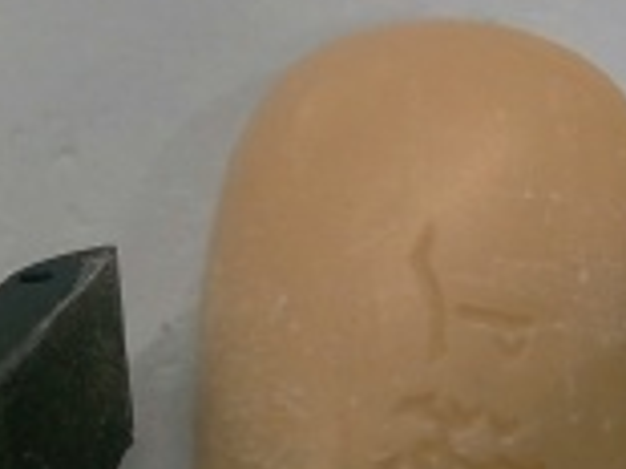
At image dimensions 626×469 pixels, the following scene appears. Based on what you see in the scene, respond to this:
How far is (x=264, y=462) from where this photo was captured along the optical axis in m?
0.084

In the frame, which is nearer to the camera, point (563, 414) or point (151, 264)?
point (563, 414)

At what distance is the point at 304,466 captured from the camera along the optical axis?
8.3cm

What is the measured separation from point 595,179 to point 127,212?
6.6 cm

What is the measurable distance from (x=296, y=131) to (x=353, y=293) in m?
0.021

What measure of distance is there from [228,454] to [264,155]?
0.107ft

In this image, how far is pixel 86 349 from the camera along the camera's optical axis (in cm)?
9.1

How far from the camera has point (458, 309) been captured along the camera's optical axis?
3.32 inches

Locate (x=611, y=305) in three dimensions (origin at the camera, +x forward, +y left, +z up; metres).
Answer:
(0.087, -0.030, -0.007)

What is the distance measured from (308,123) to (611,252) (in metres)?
0.035

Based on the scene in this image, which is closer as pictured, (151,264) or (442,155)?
(442,155)

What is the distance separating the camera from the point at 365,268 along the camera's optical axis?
0.087m

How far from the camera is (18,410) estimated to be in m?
0.076

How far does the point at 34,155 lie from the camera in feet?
0.421

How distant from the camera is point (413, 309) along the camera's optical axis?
84mm

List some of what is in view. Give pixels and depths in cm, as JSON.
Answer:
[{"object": "soap", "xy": [442, 406], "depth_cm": 8.2}]

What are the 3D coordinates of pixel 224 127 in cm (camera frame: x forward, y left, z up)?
(12.9, 1.3, 1.5)
